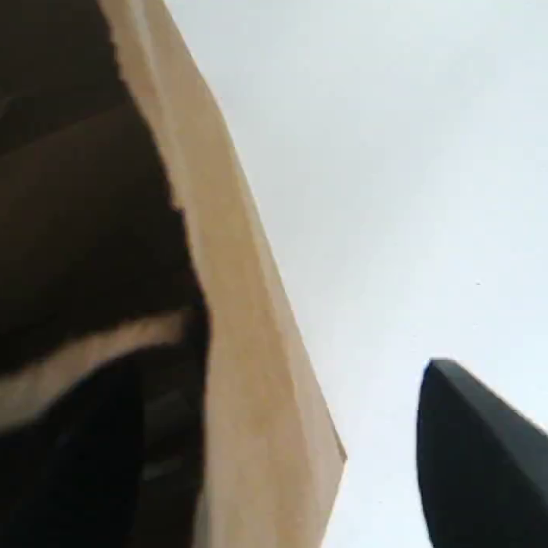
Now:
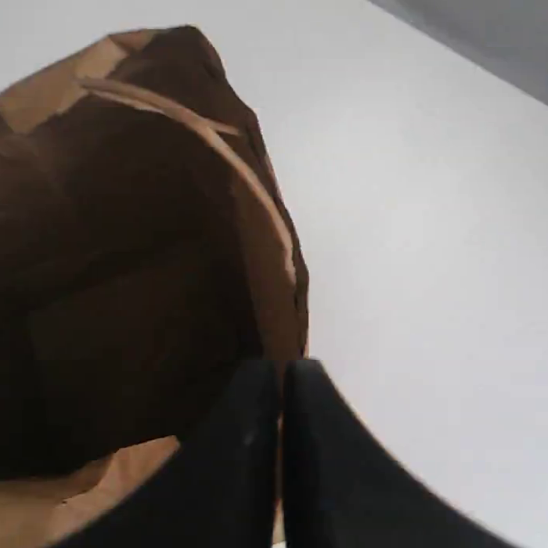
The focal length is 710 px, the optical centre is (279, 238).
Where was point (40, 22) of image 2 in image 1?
out of view
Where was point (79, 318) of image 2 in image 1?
[25, 186]
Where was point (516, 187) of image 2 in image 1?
out of view
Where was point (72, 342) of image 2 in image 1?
[19, 220]
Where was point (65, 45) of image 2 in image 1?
out of view
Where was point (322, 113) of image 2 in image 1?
out of view
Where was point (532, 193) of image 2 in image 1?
out of view
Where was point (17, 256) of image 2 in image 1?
out of view
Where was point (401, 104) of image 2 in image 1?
out of view
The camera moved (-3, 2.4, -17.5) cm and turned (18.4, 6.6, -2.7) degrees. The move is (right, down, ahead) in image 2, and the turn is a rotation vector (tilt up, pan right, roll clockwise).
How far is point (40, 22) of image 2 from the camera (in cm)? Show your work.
Match in image 1: out of view, so can't triangulate
Depth by eye ≈ 63.4 cm
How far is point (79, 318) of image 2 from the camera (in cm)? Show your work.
Match in image 1: (25, 186)
Lens distortion: small
With the camera's turn undone = (25, 186) rotated by (-18.4, -6.6, 2.7) degrees = (-83, 406)
Disparity in x = -83 − 79 = -162 px
Pixels from centre = -83 − 279 = -362 px
Depth = (focal length × move right − pixels from centre × move ahead) ÷ disparity = (710 × (-3) − (-362) × (-17.5)) ÷ (-162) = (-2130 − 6335) ÷ (-162) = -8465 ÷ (-162) = 52.3 cm
